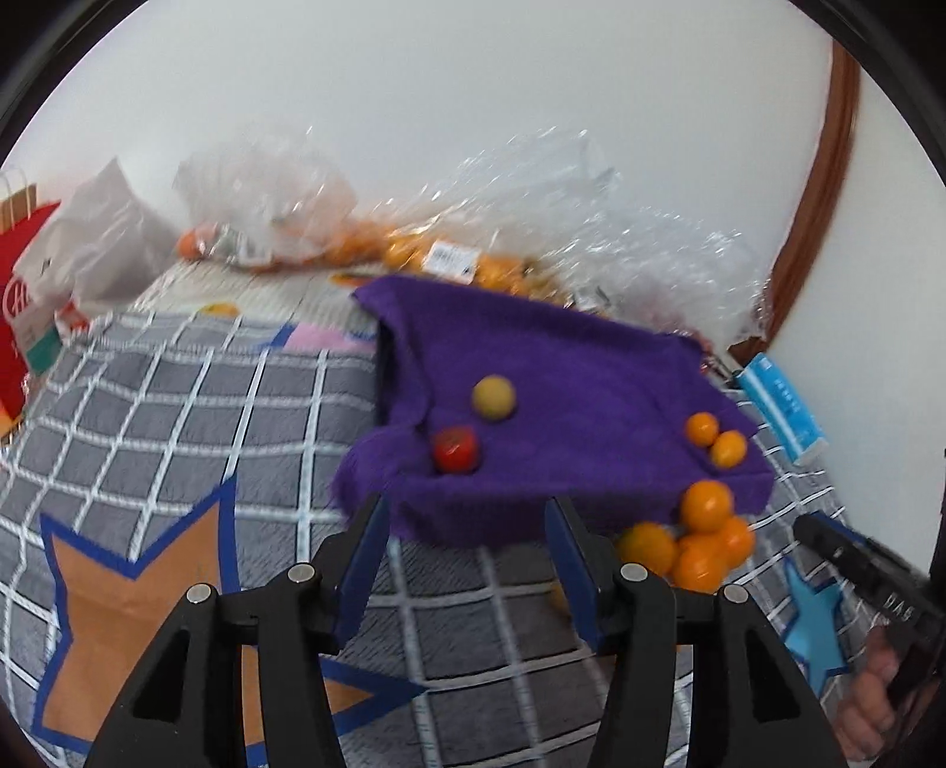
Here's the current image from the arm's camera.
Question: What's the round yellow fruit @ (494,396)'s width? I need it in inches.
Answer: 1.1 in

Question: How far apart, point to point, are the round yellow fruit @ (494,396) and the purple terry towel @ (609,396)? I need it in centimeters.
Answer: 13.2 cm

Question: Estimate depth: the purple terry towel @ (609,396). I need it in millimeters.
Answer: 298 mm

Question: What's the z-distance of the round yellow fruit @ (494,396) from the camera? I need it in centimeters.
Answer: 21.9 cm

